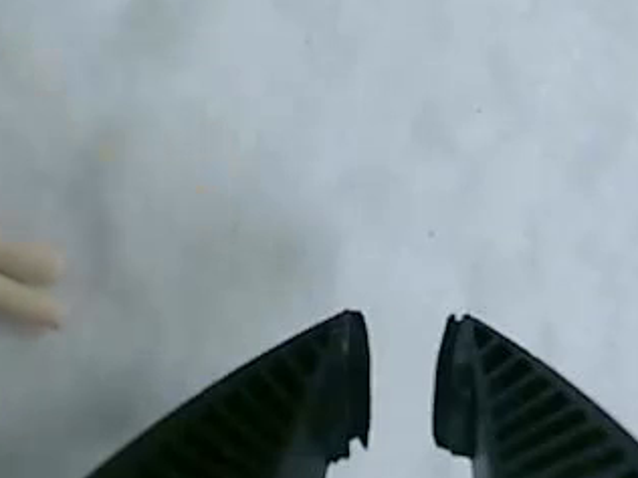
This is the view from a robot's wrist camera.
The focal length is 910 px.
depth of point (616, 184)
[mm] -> 163 mm
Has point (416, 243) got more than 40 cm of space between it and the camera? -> no
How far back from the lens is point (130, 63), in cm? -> 14.5 cm
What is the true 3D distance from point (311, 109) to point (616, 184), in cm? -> 5.8 cm
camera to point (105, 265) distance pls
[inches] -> 5.5 in
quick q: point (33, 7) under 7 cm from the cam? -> no
